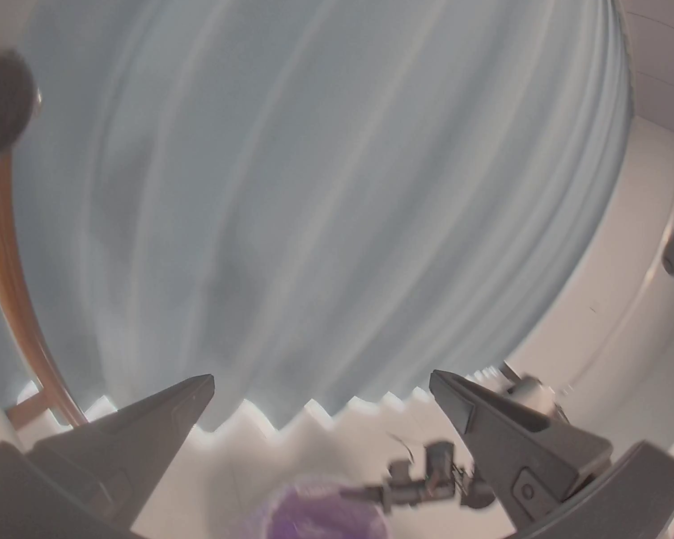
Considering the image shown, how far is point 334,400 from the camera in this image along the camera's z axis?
73.0cm

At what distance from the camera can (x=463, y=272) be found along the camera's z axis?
0.526 metres

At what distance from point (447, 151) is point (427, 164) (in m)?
0.040

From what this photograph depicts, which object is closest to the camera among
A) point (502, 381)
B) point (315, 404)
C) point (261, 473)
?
point (261, 473)

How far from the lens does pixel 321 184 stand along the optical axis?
0.782 ft

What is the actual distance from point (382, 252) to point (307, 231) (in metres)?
0.181

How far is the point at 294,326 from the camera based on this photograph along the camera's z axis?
0.498 metres

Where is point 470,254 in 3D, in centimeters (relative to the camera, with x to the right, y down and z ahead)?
(31.7, -3.4, 51.4)

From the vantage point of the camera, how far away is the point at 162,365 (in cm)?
34.7

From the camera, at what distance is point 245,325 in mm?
324

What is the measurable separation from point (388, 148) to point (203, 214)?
0.293 m

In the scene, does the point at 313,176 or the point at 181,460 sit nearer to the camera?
the point at 313,176

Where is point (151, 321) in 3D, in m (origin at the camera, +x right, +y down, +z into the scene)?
(-0.261, 0.076, 0.268)

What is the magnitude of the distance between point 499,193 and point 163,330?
0.714m

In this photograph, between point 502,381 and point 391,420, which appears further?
point 502,381

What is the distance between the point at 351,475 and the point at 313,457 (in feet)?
0.447

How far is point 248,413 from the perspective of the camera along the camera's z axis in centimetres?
61.4

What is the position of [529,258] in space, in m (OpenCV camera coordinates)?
(0.722, -0.034, 0.732)

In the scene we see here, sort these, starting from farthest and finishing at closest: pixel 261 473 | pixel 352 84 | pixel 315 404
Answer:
pixel 315 404, pixel 261 473, pixel 352 84

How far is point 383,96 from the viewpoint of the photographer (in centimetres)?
19.7

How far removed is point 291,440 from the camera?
607 millimetres

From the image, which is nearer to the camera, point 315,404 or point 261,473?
point 261,473

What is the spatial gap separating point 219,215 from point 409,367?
0.794m
